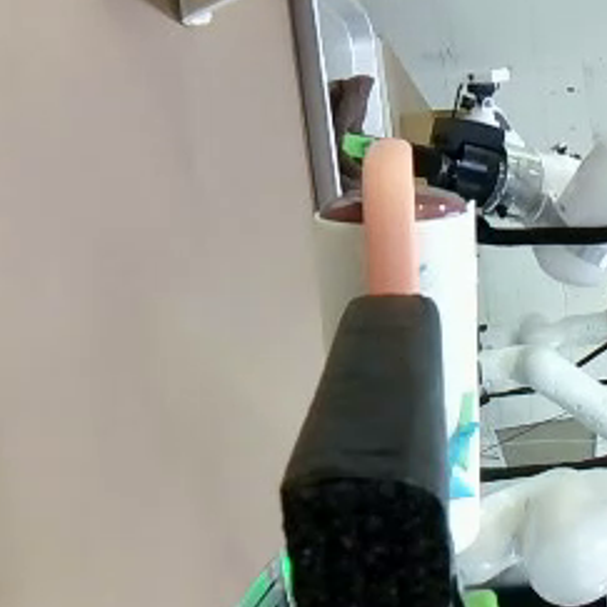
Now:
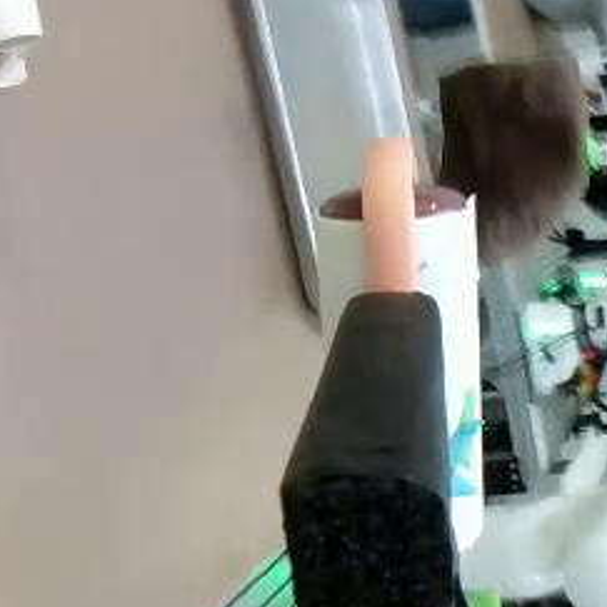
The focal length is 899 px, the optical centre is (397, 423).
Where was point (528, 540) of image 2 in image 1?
[483, 527]
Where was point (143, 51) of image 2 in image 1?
[250, 28]
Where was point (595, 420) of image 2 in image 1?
hidden
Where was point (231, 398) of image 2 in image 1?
[296, 350]
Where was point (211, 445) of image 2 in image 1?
[288, 387]
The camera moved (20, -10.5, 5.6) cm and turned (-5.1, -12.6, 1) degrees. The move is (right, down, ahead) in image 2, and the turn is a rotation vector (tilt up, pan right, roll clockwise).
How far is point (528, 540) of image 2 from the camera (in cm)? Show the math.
Same point in image 1: (483, 527)
Lens distortion: small
Without the rotation = (483, 527) rotated by (5.1, 12.6, -1) degrees = (690, 446)
Parallax in x = 690 - 528 = 162 px
Pixels from centre = 690 - 397 = 293 px
Depth = (focal length · move right - pixels from centre · move ahead) / parallax = (899 · 20 - 293 · 5.6) / 162 = (17980 - 1640.8) / 162 = 16339.2 / 162 = 100.9 cm
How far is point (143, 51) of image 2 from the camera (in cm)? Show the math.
Same point in image 1: (250, 28)
Lens distortion: too large to triangulate
Depth by eye ≈ 58.0 cm
